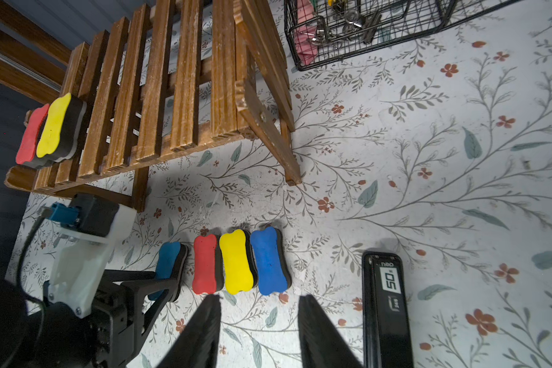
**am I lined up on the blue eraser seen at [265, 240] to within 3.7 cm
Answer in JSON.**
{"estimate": false}

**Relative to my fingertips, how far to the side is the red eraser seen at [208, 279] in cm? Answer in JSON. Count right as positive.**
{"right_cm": -7.0}

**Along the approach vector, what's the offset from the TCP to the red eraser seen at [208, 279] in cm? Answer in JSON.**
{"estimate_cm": 13.4}

